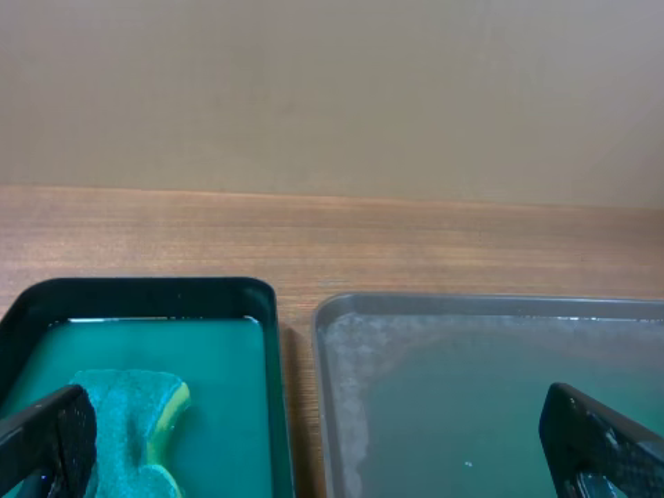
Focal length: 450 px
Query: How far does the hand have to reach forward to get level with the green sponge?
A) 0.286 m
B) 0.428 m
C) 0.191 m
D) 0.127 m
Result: D
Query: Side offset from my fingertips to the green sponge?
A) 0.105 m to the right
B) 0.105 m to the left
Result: B
